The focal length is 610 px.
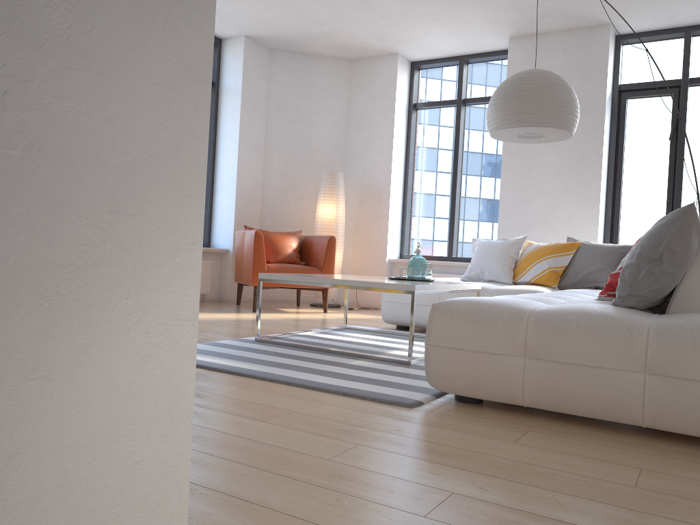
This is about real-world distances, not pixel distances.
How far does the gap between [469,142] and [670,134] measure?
2089mm

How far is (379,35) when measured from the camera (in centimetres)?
655

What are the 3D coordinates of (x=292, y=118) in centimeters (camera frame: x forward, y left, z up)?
(725, 69, 172)

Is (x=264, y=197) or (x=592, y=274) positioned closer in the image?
(x=592, y=274)

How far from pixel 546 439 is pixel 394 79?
5.75m

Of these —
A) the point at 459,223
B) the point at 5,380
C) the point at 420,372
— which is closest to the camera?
the point at 5,380

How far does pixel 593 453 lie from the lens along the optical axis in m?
1.90

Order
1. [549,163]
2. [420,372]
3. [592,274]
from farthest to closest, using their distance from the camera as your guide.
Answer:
[549,163] > [592,274] > [420,372]

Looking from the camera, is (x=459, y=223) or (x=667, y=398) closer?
(x=667, y=398)

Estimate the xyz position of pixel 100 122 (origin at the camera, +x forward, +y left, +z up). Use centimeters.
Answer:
(66, 27, 15)

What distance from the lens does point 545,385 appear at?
2.25 meters

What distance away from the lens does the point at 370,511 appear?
137 cm

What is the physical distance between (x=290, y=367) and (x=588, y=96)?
14.9 feet

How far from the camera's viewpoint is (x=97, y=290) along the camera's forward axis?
670mm

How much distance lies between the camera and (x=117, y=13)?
67cm

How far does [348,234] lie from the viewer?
737cm

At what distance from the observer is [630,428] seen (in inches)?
88.4

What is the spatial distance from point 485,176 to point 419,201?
856 mm

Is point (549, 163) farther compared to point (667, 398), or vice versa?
point (549, 163)

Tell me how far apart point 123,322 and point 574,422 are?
200 centimetres

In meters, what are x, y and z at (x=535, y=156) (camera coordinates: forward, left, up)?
(6.24, -1.91, 1.09)

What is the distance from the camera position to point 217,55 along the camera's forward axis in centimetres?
692

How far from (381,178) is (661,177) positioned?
9.70 feet
